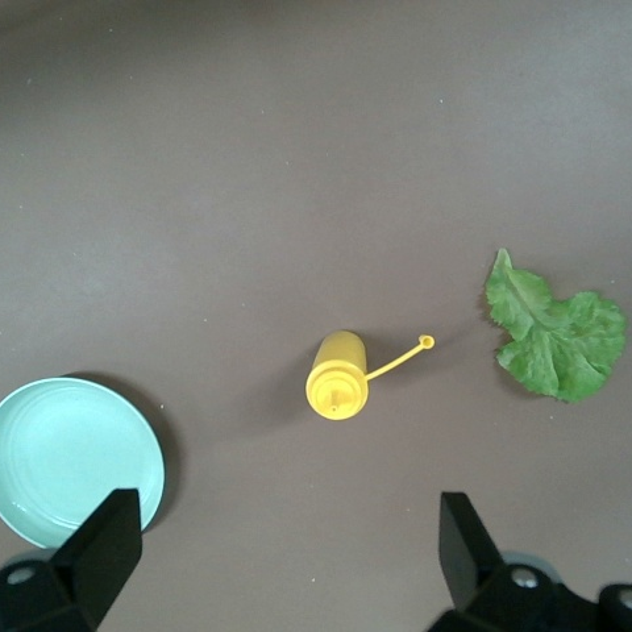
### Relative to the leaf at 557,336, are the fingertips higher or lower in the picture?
Lower

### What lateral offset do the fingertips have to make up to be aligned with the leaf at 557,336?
242 mm to the right

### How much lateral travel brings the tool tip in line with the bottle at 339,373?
21 mm to the right

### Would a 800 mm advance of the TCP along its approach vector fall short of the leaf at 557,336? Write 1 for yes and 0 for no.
0

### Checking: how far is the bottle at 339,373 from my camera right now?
About 380 mm

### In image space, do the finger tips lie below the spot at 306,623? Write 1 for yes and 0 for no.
0

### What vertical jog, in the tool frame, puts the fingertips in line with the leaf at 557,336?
2 mm up

